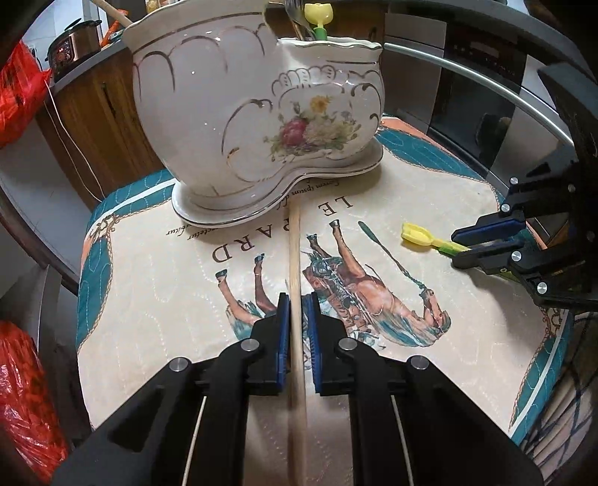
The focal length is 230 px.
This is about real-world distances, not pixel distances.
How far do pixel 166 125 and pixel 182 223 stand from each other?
96 mm

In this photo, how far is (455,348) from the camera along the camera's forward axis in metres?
0.103

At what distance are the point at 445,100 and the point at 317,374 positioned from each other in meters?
0.581

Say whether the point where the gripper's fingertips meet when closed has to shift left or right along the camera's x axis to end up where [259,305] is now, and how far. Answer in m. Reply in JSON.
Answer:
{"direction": "left", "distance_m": 0.021}

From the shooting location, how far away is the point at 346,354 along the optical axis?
7.3 cm

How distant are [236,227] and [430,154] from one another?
225 millimetres

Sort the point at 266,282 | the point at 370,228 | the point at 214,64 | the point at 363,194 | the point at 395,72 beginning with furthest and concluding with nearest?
the point at 395,72 → the point at 363,194 → the point at 370,228 → the point at 266,282 → the point at 214,64

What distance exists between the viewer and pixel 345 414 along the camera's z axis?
0.090 m

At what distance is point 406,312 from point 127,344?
17.8 cm

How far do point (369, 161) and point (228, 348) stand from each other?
16.5 cm

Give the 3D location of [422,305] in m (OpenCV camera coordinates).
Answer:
(0.077, 0.037, 0.122)

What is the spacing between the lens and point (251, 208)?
0.483 feet

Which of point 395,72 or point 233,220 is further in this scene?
point 395,72

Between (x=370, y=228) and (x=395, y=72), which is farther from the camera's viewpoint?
(x=395, y=72)

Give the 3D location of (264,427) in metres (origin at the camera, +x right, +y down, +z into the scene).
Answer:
(-0.016, 0.090, 0.087)

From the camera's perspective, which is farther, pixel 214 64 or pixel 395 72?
pixel 395 72

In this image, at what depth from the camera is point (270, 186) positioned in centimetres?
15.4

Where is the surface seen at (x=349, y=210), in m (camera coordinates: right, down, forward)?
(0.040, -0.027, 0.172)

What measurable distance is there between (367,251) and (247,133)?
4.09 inches

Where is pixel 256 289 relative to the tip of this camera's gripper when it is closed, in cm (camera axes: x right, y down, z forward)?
(-2.4, -0.8, 0.5)

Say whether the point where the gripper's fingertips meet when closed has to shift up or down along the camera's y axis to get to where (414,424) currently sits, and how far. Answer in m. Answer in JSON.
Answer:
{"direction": "down", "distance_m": 0.017}

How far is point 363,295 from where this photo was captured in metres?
0.129

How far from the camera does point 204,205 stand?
14.9 centimetres

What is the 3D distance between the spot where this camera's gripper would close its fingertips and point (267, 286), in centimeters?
2.1

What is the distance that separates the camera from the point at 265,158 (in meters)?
0.128

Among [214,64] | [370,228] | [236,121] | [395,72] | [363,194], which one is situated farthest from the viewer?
[395,72]

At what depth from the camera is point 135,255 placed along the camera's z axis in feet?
0.496
